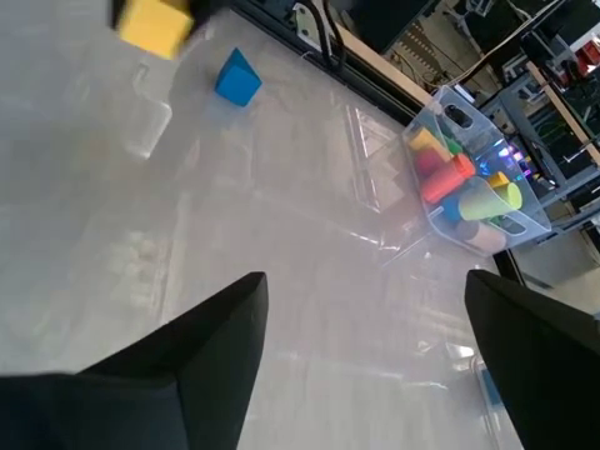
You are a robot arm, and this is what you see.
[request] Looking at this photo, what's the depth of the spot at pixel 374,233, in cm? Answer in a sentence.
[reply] The range from the camera to the spot at pixel 374,233 is 37.7 cm.
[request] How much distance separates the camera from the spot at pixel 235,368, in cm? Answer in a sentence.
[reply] From the lens, the spot at pixel 235,368 is about 8.1 cm away.
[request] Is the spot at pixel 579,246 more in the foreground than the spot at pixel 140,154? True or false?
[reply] false
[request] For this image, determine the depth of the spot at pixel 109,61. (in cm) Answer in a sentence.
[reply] As far as I can tell, the spot at pixel 109,61 is 29.1 cm from the camera.
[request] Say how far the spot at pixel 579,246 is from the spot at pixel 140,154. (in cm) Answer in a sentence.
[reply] The actual distance between the spot at pixel 579,246 and the spot at pixel 140,154 is close to 492.0 cm.
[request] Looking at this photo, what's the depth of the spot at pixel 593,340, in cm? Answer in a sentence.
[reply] The camera's distance to the spot at pixel 593,340 comes out to 6.3 cm.
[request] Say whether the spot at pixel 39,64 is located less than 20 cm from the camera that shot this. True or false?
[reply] false
